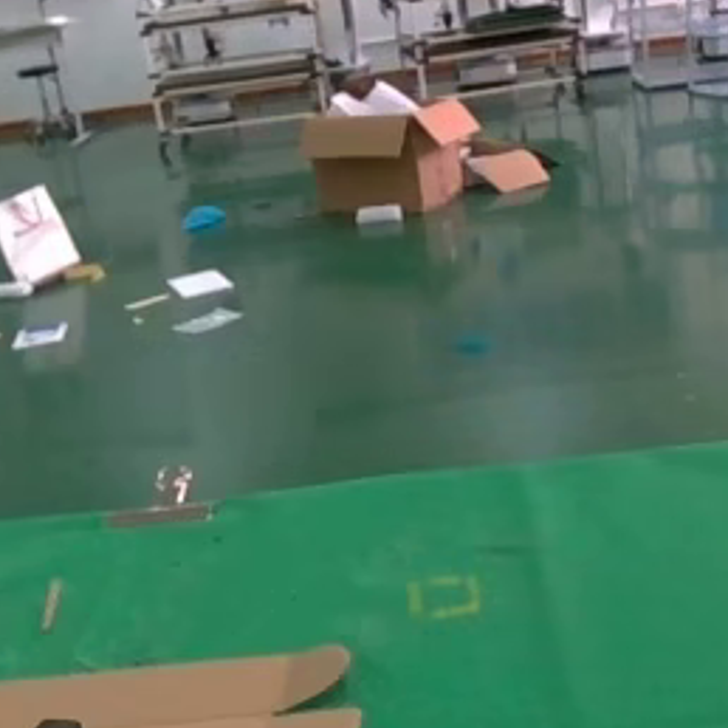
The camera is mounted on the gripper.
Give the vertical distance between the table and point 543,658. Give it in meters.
It's 0.000 m up.
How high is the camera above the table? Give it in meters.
The camera is at 0.346 m.
